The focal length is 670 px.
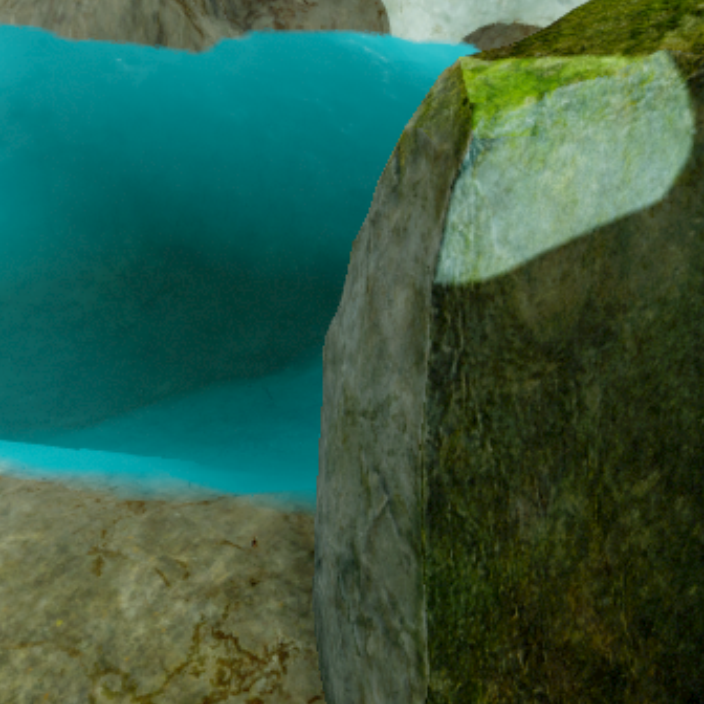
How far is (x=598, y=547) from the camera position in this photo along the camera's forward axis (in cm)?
415

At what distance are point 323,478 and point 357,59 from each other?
1437 centimetres

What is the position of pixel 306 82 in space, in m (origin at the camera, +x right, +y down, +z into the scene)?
(-1.15, -7.00, 16.77)

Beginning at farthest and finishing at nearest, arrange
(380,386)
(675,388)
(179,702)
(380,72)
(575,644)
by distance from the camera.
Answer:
(380,72) → (179,702) → (380,386) → (575,644) → (675,388)

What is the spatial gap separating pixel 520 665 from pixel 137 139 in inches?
602

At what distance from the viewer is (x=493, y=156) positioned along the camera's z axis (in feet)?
12.2

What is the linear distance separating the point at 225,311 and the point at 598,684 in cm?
1375

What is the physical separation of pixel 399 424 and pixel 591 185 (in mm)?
2040

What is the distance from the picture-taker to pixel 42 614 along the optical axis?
21.5ft

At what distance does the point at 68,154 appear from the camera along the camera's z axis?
16296 mm

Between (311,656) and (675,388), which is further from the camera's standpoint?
(311,656)

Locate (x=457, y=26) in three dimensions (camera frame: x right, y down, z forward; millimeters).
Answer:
(2975, -9188, 17596)

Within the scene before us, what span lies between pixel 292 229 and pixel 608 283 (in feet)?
44.3

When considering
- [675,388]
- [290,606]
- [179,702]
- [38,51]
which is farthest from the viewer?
[38,51]

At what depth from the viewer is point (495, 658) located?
4334 mm

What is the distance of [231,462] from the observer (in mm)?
9716

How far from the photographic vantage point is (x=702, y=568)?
401 centimetres

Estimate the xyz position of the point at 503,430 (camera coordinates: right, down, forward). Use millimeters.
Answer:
(949, 465, 4160)

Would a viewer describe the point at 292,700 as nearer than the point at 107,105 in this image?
Yes

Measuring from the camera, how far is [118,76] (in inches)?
622

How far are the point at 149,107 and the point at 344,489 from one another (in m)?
13.6

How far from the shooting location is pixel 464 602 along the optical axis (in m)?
4.36
